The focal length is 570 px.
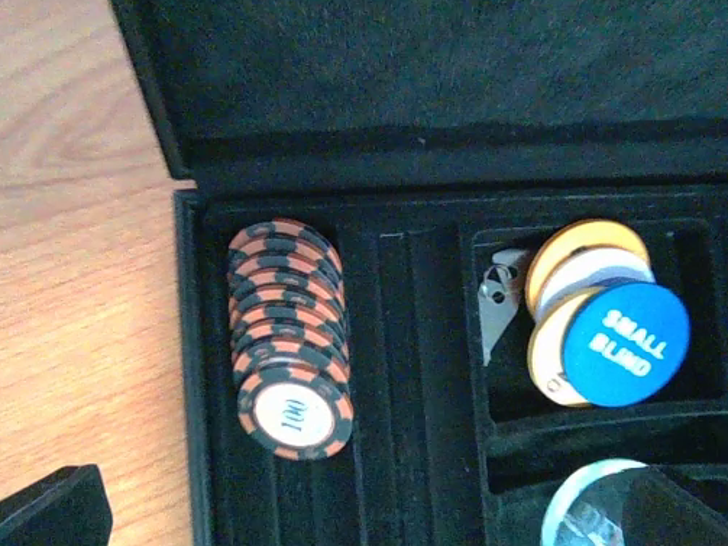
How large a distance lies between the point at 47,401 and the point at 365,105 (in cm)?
15.1

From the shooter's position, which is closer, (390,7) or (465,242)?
(390,7)

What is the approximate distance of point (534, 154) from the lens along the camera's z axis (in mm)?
189

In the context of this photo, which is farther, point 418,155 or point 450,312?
point 450,312

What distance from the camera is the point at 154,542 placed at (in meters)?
0.198

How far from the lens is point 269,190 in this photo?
0.588 ft

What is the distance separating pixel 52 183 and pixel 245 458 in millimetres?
122

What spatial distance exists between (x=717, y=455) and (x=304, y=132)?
0.198 m

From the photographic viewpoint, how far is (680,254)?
0.229 metres

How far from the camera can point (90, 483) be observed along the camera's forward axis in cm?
8.9

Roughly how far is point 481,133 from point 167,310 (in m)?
0.127

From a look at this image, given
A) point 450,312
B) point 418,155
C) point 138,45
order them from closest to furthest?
point 138,45 → point 418,155 → point 450,312

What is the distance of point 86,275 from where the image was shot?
0.673 feet

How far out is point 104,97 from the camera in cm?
21.3

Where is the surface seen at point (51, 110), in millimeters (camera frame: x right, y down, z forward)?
(-116, -60, 210)

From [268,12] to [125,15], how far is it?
0.032m

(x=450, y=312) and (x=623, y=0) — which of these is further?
(x=450, y=312)

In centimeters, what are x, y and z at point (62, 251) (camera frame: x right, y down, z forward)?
(-11.0, -0.8, 20.5)

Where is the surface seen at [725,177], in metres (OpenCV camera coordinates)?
(0.135, -0.036, 0.211)

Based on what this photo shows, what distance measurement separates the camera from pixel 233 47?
142 millimetres

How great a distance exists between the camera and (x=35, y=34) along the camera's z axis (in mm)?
212

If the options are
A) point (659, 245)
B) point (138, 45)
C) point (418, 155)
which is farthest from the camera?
point (659, 245)

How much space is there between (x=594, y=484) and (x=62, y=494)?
0.589 ft
